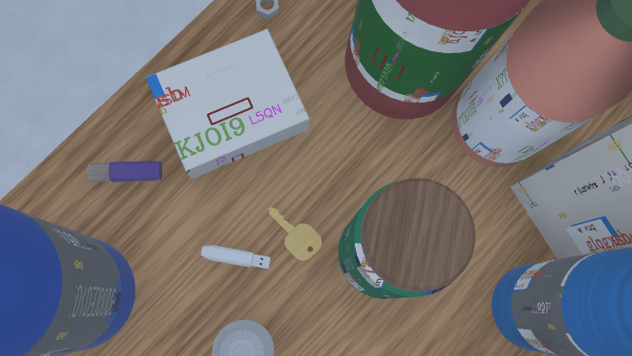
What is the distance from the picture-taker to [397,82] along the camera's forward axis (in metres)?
0.407

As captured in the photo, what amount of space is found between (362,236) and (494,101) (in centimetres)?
12.4

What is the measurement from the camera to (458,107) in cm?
45.7

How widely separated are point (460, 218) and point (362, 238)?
0.052 m

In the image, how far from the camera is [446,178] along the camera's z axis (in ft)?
1.533

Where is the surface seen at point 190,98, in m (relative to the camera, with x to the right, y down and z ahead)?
(-0.085, -0.054, 0.437)

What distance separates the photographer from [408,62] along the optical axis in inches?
14.67

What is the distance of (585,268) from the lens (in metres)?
0.329

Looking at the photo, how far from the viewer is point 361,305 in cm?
44.6

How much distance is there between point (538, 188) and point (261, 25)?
0.231 metres

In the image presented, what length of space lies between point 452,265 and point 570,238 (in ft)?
0.453

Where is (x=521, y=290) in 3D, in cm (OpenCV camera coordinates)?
(12.8, 7.0, 40.0)

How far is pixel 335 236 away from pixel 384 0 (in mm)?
181

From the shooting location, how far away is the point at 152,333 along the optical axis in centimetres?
43.6

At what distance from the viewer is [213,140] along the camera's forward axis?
0.433m

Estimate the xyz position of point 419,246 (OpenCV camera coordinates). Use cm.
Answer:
(5.3, 3.5, 32.9)

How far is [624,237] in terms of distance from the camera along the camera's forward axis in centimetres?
36.3
